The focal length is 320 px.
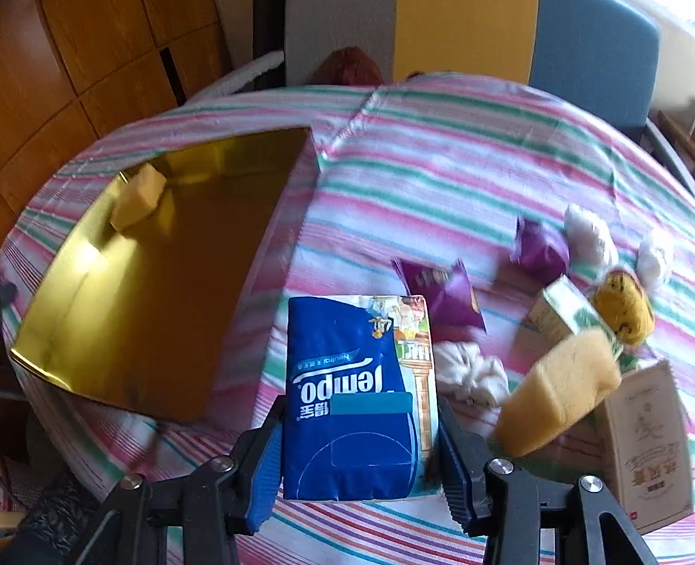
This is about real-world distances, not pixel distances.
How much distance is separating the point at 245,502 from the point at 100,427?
21.4 cm

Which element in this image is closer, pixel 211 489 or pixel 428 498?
pixel 211 489

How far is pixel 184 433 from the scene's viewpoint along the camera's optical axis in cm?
17.1

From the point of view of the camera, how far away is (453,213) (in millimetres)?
272

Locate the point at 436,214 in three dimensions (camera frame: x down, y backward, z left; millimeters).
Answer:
(-62, -272, -78)

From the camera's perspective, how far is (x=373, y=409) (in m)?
0.092

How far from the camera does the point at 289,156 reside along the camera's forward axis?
0.310 meters

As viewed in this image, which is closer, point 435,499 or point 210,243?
point 435,499

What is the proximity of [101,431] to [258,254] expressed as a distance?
0.191 metres

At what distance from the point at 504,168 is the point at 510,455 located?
0.295 metres

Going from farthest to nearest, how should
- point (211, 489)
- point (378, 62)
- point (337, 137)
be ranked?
point (378, 62), point (337, 137), point (211, 489)

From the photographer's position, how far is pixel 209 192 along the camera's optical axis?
32.4cm

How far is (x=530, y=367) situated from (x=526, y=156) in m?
0.274

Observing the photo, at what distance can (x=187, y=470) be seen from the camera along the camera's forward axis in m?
0.156

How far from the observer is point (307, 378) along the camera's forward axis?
9.9 centimetres

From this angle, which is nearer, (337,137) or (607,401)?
(607,401)

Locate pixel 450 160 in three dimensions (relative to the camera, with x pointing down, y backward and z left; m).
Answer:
(-0.137, -0.322, -0.111)

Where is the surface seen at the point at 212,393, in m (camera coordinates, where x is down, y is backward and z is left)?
(0.049, -0.130, 0.062)

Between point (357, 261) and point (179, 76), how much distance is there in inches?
50.85

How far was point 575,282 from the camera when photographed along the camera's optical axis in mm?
222

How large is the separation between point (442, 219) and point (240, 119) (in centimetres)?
37.5

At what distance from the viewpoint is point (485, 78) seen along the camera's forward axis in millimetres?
397

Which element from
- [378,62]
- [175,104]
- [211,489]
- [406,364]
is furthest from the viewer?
[175,104]
